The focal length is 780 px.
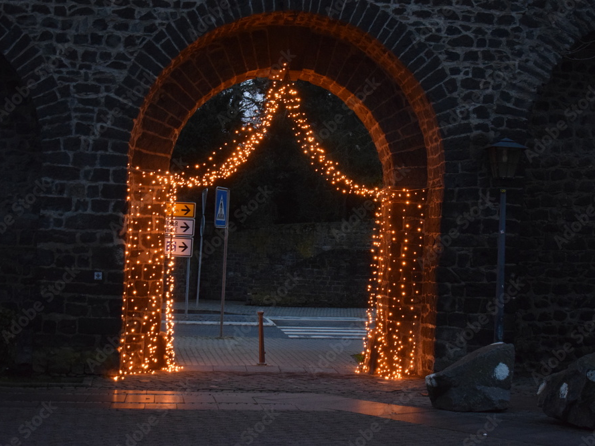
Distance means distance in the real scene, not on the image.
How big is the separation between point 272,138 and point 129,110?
52.4ft

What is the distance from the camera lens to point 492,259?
9.37 meters

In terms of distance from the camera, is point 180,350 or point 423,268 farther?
point 180,350

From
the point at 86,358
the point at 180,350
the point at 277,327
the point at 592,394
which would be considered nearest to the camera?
the point at 592,394

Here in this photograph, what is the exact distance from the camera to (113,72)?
891 centimetres

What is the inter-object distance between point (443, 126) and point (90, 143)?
4.14 m

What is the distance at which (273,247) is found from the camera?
2411 cm

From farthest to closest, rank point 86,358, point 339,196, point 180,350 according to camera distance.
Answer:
point 339,196, point 180,350, point 86,358

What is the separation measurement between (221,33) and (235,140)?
13315mm

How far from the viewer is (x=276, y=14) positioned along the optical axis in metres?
9.40

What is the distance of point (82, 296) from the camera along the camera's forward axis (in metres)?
8.84

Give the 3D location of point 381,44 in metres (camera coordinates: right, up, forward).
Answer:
(1.01, 2.14, 9.41)

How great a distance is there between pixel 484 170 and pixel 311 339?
733 centimetres

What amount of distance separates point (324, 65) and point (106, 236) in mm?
3688

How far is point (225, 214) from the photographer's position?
14785mm

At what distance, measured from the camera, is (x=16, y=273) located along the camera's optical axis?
378 inches

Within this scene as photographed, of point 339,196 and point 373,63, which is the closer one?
point 373,63

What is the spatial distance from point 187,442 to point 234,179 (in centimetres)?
1958

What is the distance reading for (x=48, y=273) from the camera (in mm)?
8804

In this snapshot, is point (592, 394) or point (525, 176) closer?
point (592, 394)

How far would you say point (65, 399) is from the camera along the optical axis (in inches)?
299

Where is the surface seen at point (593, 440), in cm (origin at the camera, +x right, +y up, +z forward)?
(230, -170, 612)

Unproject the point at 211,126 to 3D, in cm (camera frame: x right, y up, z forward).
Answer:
(-264, 295, 2399)
